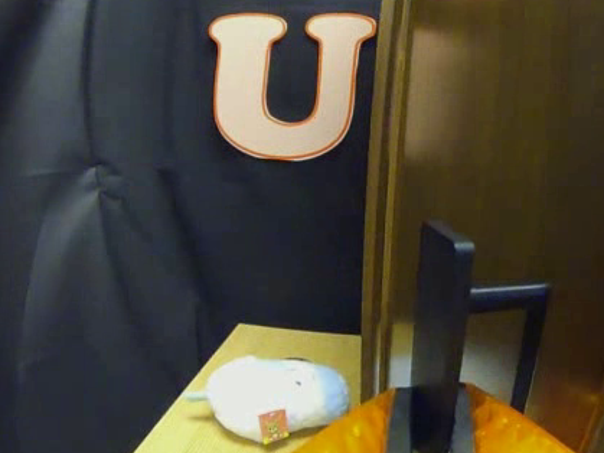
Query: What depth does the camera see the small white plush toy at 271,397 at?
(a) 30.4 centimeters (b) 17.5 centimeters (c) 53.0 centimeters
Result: (c)
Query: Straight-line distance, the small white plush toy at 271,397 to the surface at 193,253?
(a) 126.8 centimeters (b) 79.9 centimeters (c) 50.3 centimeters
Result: (c)
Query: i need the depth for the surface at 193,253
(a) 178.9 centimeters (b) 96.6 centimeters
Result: (b)
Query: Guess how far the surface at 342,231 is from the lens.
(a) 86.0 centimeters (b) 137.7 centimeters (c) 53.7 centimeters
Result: (a)
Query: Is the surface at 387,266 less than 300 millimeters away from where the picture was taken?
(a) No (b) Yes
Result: (a)
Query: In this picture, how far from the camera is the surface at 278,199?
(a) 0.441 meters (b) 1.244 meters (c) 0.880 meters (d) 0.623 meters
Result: (c)
